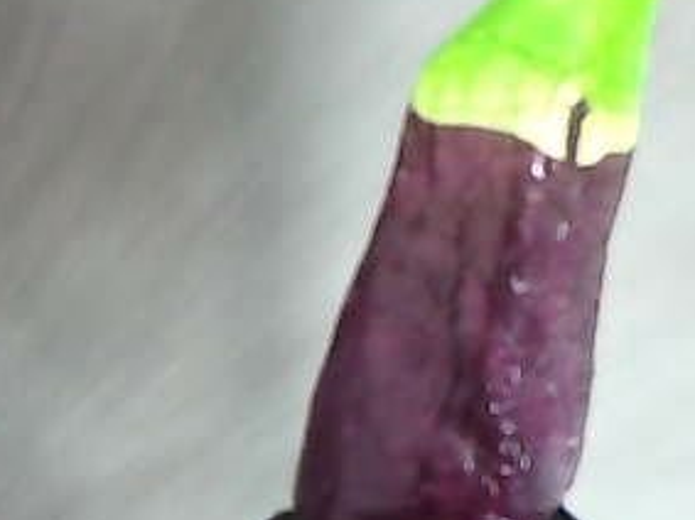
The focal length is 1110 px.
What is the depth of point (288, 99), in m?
0.167
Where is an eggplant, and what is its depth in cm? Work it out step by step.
Location: (440, 452)
Opposite edges: (325, 366), (585, 403)
Size in the image = √((585 - 325)² + (403 - 366)²) = 263 px
True size ≈ 2.7 cm
Depth = focal length × true size / size in the image = 1110 × 2.7 / 263 = 11.4 cm
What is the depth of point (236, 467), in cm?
17.7
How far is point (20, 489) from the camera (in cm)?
16.6
